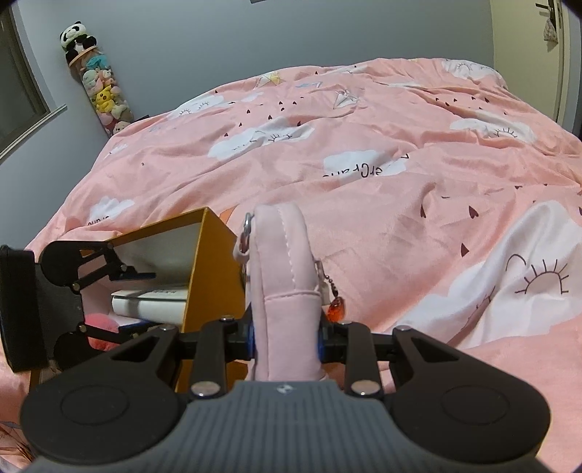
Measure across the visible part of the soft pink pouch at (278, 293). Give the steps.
Real span ≈ 2.9 cm
Endpoints: (247, 296), (318, 290)
Apparent span = √((318 − 247)² + (296 − 290)²) = 71 px
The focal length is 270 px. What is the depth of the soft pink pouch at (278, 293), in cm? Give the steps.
Distance = focal length × real span ÷ apparent span = 270 × 2.9 ÷ 71 = 11.0 cm
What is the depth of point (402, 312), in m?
0.217
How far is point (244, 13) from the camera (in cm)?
135.6
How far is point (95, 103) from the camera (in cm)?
155.8
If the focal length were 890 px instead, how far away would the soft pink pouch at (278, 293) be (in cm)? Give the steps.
Distance = focal length × real span ÷ apparent span = 890 × 2.9 ÷ 71 = 36.4 cm
